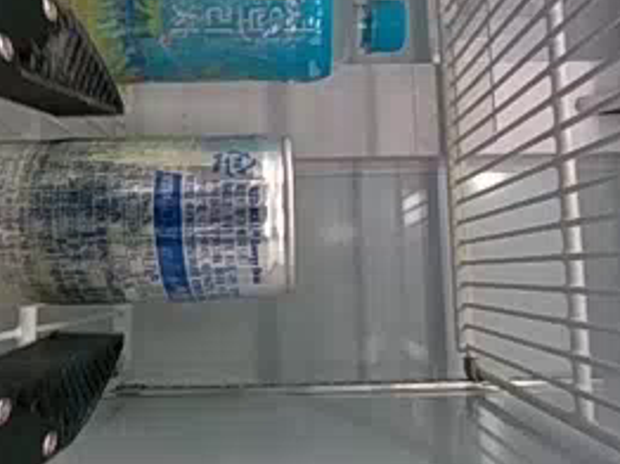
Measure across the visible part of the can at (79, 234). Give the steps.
True size ≈ 4.9 cm
Edge pixels: (77, 139), (81, 303)
Size in the image = √((81 − 77)² + (303 − 139)²) = 164 px
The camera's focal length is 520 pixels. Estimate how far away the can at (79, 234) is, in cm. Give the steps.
Depth = focal length × true size / size in the image = 520 × 4.9 / 164 = 15.5 cm
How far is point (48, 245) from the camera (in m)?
0.143
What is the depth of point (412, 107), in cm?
44.6
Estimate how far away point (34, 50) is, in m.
0.137
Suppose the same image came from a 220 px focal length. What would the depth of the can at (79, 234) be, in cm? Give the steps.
Depth = focal length × true size / size in the image = 220 × 4.9 / 164 = 6.6 cm
